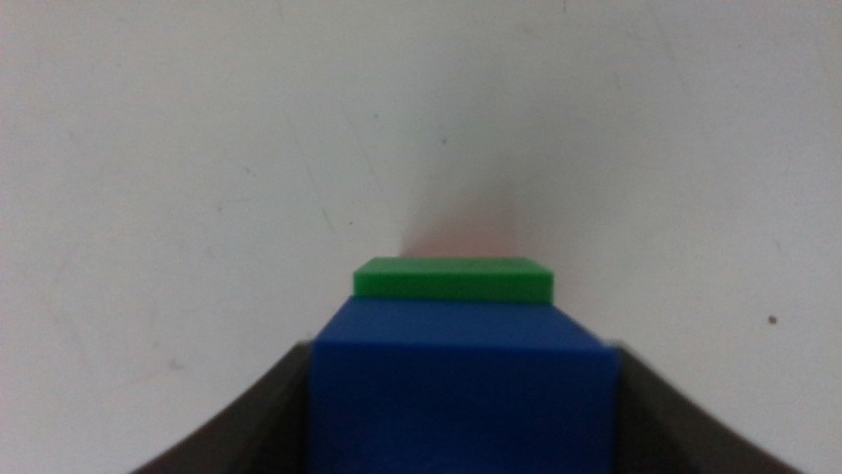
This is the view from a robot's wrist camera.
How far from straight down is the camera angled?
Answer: 2 deg
